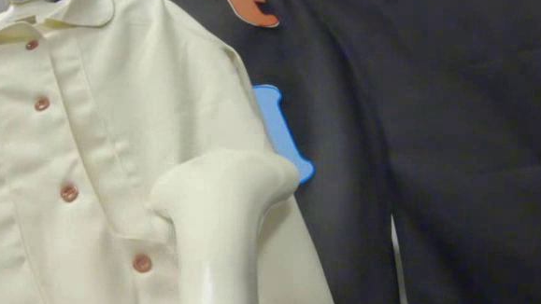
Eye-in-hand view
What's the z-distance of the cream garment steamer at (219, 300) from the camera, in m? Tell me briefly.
Along the camera's viewing axis, the cream garment steamer at (219, 300) is 0.105 m out.
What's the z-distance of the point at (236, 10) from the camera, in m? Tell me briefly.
Along the camera's viewing axis, the point at (236, 10) is 0.907 m out.
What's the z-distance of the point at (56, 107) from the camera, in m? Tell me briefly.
Along the camera's viewing axis, the point at (56, 107) is 0.216 m out.
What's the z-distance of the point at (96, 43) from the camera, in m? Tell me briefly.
Along the camera's viewing axis, the point at (96, 43) is 0.272 m out.
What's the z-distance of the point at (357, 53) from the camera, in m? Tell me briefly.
Along the camera's viewing axis, the point at (357, 53) is 0.944 m out.
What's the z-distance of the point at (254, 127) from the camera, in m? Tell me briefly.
Along the camera's viewing axis, the point at (254, 127) is 0.288 m out.
